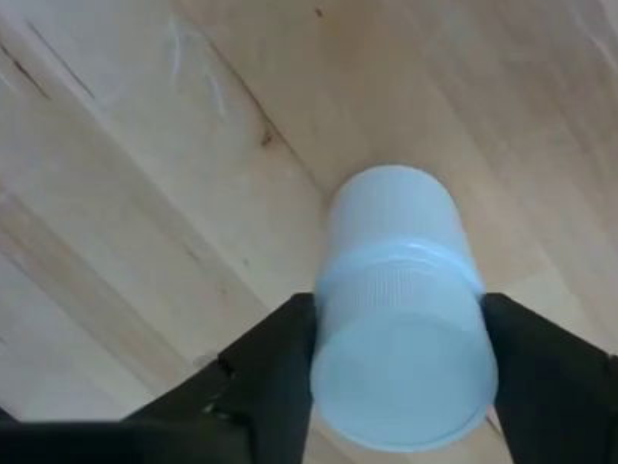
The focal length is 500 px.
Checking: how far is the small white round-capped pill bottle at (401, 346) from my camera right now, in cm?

8.5 cm

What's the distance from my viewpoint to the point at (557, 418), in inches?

2.8 in

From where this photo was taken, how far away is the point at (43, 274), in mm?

193 mm

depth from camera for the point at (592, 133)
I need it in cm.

12.9 cm

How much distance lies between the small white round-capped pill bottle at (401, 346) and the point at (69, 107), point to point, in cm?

13.0 cm

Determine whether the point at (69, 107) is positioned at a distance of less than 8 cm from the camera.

no

